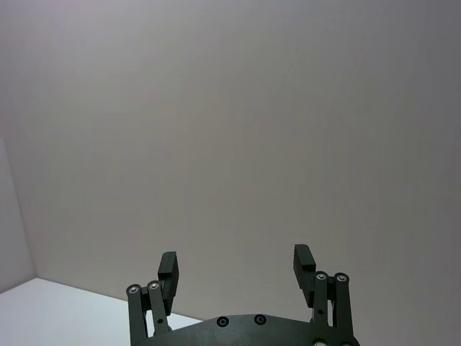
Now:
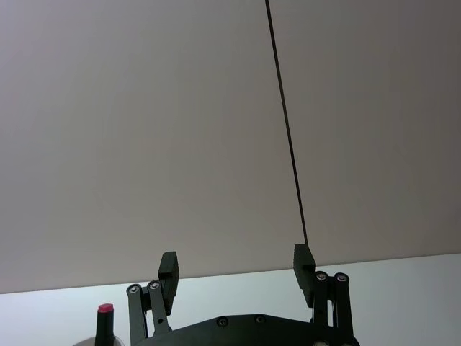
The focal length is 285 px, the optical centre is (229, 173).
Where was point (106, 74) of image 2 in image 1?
[268, 84]
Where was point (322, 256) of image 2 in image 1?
out of view
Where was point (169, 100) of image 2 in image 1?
[340, 119]
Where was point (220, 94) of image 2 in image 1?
[417, 117]
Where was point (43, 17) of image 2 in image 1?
[218, 24]
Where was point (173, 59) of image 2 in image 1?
[357, 69]
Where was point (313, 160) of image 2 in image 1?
out of view
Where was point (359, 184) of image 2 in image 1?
out of view
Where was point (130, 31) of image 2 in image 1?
[310, 35]
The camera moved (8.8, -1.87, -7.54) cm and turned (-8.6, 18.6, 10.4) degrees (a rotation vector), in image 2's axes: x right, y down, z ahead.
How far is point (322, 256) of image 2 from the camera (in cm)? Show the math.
In image 1: out of view, so can't triangulate
Depth ≈ 47.3 cm
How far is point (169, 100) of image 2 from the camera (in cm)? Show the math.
In image 1: (340, 119)
Lens distortion: small
Corrected for the turn = (340, 119) rotated by (8.6, -18.6, -10.4) degrees = (230, 67)
Disparity in x = 230 - 169 = 61 px
Pixels from centre = 230 - 229 = 1 px
Depth = (focal length · move right - pixels from centre · move ahead) / disparity = (285 · 8.8 - 1 · (-7.54)) / 61 = (2508 - (-7.54)) / 61 = 2515.54 / 61 = 41.2 cm
